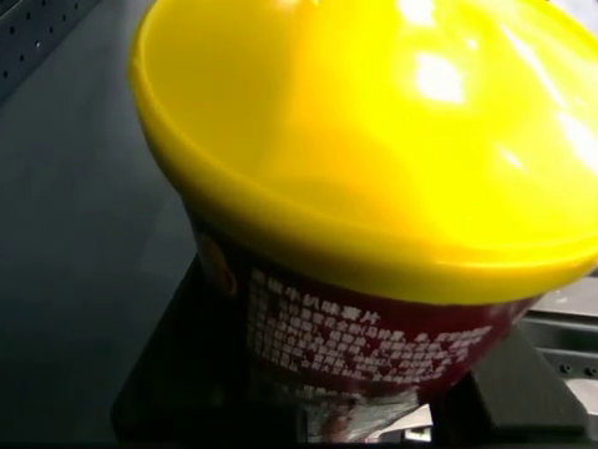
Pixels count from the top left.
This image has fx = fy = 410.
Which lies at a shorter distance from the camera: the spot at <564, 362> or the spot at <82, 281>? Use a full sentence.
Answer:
Of the spot at <564, 362> and the spot at <82, 281>, the one in front from the camera's view is the spot at <82, 281>.
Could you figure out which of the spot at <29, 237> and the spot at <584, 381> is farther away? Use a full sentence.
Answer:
Depth comparison of the spot at <29, 237> and the spot at <584, 381>: the farther is the spot at <584, 381>.
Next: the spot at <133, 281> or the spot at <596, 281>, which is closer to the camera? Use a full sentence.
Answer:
Of the spot at <133, 281> and the spot at <596, 281>, nearest the camera position is the spot at <133, 281>.
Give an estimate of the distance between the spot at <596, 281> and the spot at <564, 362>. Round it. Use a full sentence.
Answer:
distance from the spot at <596, 281> to the spot at <564, 362> is roughly 10 cm
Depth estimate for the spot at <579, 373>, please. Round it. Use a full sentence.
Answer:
Relative to the camera, the spot at <579, 373> sits at a depth of 42 cm.
